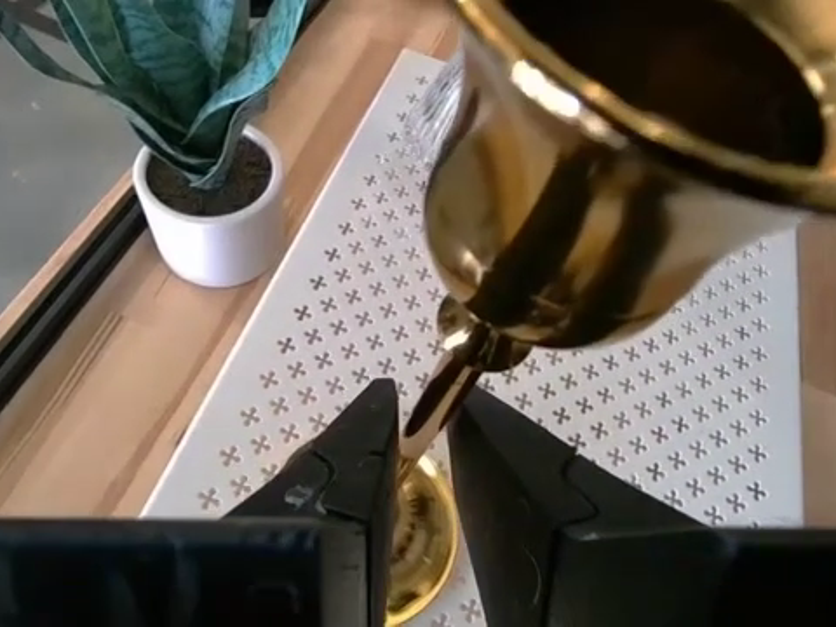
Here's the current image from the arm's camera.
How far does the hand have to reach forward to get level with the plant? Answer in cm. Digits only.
20.9

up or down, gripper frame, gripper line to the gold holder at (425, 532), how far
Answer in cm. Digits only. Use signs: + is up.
-7.6

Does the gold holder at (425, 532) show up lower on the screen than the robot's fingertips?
yes

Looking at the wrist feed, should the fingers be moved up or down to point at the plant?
up

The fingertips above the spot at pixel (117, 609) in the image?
yes

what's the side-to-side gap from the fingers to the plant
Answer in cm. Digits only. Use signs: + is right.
-10.7

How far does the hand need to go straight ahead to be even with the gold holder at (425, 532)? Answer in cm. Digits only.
5.6

